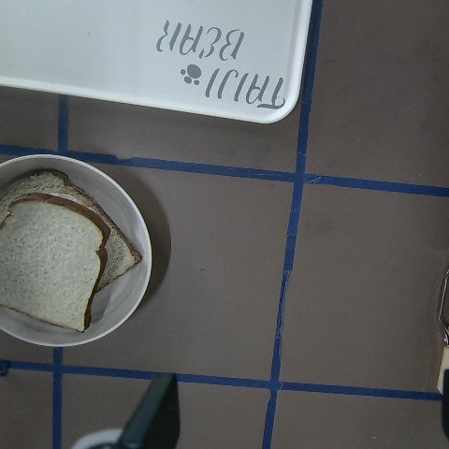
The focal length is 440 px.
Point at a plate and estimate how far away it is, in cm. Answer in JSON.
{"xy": [118, 299], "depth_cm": 47.0}
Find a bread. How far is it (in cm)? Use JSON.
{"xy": [47, 261], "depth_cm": 43.3}
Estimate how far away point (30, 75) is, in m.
0.431
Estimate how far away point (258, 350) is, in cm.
49.4
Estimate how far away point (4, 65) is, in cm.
42.9
